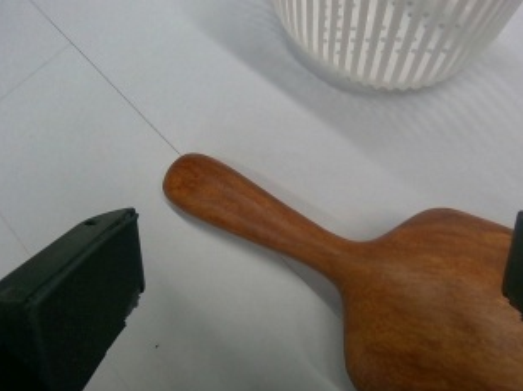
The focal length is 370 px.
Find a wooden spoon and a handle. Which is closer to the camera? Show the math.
Wooden spoon: pixel (444, 349), depth: about 12.2 cm
Handle: pixel (207, 188), depth: about 17.2 cm
Comparison: 12.2 < 17.2
Closer: wooden spoon
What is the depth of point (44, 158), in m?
0.205
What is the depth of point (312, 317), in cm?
17.0
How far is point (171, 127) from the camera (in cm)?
20.4
